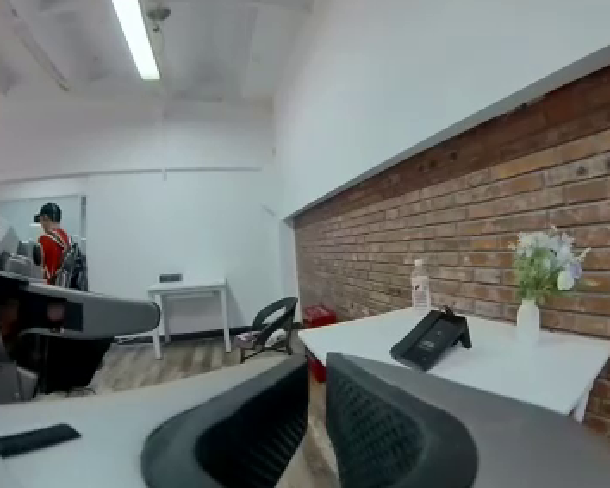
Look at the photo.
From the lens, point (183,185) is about 3077 mm away.
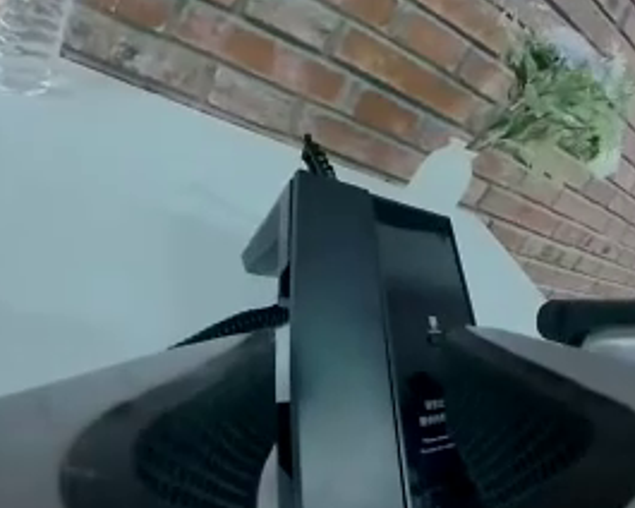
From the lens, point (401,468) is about 152 mm away.
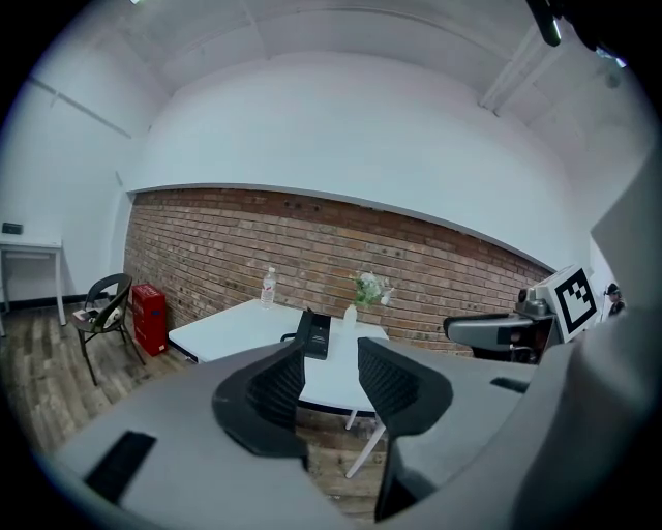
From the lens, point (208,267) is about 973 mm away.
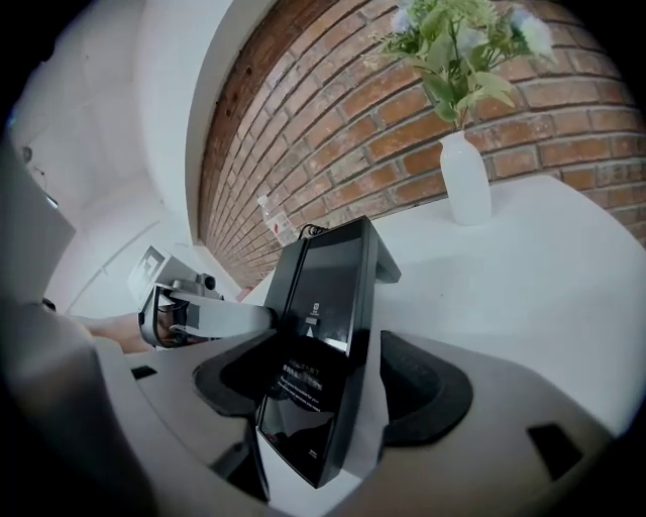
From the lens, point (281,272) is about 155 mm away.
